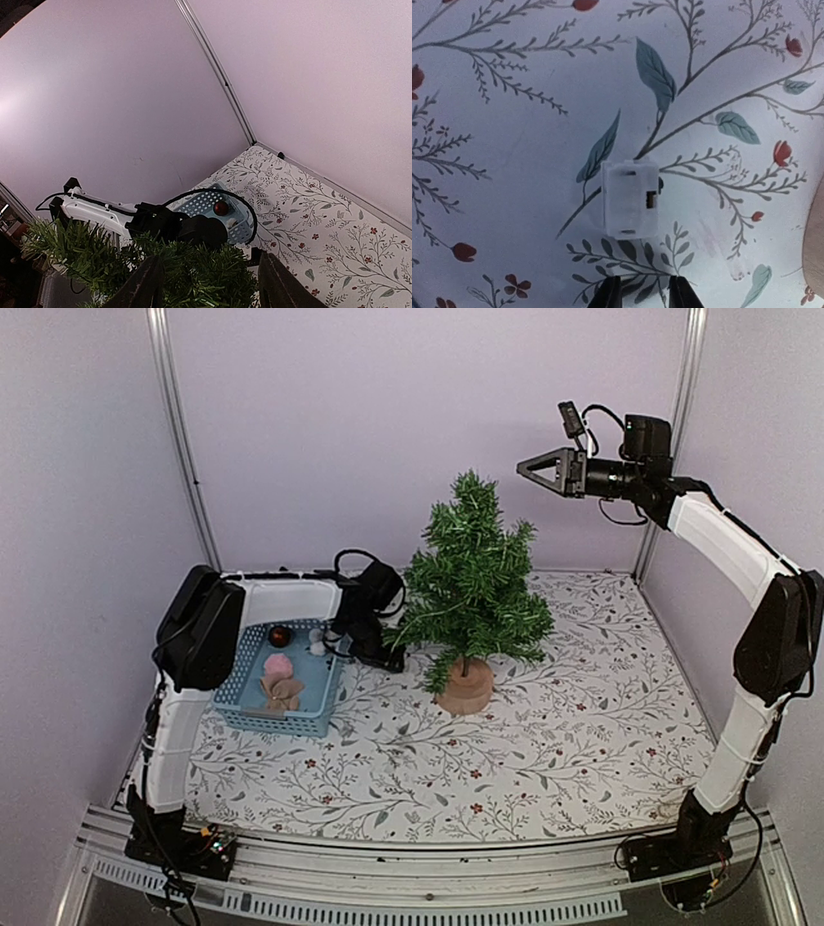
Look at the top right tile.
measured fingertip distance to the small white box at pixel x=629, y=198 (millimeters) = 37
